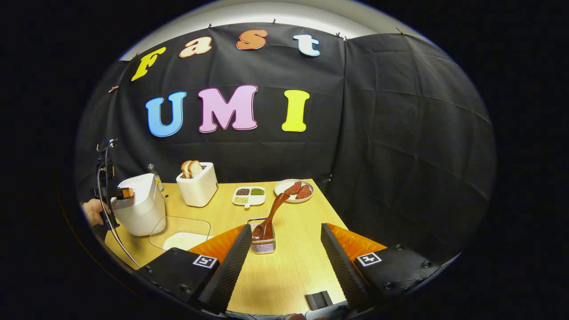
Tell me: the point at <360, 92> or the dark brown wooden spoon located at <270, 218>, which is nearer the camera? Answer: The dark brown wooden spoon located at <270, 218>.
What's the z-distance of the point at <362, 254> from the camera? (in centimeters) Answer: Around 7.2 centimeters.
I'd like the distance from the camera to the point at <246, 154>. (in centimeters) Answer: Around 84.4 centimeters.
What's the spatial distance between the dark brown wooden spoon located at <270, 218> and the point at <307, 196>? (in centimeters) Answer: Around 30.0 centimeters.
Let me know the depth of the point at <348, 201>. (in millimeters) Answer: Around 907 millimeters.
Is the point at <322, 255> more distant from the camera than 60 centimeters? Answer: No.
